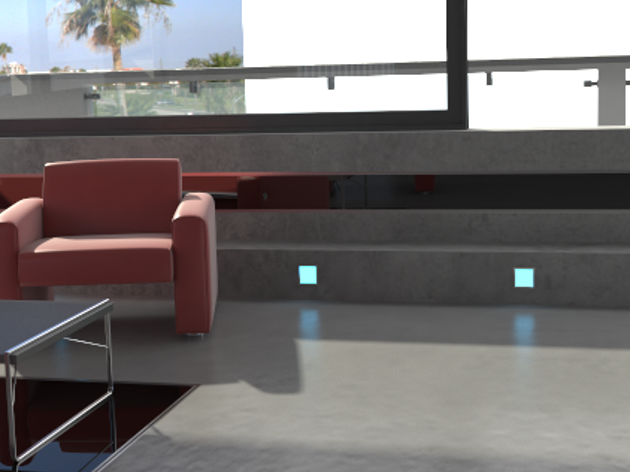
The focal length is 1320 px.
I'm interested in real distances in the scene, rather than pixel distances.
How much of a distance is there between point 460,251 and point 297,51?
1.68m

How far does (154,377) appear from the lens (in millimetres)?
6212

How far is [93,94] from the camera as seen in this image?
869 centimetres

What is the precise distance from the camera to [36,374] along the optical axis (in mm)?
6312

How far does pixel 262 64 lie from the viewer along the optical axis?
8.40 metres

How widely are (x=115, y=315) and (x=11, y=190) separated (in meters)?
1.59

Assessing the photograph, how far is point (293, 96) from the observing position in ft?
27.5

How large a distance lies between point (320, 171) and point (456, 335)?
173 centimetres

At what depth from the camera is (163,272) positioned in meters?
6.80

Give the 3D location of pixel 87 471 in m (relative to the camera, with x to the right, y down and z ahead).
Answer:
(-0.85, 0.87, 4.87)

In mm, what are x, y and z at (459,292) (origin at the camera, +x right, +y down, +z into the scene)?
(830, 324, 7754)

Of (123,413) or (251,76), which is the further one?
(251,76)

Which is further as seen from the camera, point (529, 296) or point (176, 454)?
point (529, 296)

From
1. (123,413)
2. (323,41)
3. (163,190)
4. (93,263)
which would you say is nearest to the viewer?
(123,413)

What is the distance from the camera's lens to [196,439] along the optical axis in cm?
522

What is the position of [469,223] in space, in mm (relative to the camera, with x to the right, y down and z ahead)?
(926, -77, 8072)

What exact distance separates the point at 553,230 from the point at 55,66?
340 centimetres

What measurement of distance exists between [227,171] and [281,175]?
0.35 metres

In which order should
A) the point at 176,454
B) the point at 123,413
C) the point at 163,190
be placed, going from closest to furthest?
the point at 176,454 < the point at 123,413 < the point at 163,190

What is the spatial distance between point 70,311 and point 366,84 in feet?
10.5

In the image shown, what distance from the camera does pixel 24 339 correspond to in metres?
5.16

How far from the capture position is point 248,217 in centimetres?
838

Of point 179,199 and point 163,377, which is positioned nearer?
point 163,377
